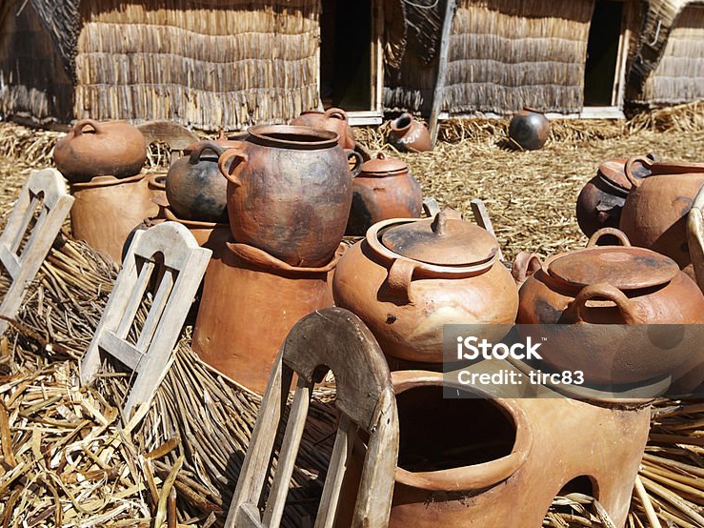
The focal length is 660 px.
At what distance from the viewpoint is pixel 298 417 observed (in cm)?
178

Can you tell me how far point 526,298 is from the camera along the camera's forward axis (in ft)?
7.56

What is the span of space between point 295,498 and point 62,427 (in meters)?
1.19

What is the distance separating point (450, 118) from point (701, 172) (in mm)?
8117

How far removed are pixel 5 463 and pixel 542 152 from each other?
30.3ft

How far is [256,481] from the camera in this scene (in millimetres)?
1972

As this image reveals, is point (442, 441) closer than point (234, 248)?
Yes

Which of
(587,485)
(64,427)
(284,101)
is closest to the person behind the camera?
(587,485)

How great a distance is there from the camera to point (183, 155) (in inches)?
152

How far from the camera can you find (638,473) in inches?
92.9

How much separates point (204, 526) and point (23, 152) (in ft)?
25.7

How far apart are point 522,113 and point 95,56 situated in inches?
254

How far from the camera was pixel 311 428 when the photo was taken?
2563 mm

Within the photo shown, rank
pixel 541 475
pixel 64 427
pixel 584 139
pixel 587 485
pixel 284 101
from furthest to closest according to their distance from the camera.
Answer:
pixel 584 139 > pixel 284 101 > pixel 64 427 > pixel 587 485 > pixel 541 475

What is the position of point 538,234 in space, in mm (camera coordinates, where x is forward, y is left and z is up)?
(5448, -1528, 238)

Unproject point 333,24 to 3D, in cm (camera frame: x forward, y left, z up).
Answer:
(1260, 34, 457)

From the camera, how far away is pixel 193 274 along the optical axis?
3.03m

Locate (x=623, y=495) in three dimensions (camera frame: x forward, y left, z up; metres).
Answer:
(2.18, -0.88, -0.75)

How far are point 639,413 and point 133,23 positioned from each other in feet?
23.7

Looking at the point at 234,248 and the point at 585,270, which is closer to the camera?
the point at 585,270

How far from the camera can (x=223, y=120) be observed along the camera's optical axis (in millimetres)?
8398

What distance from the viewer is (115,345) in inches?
123

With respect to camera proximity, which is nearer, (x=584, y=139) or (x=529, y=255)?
(x=529, y=255)
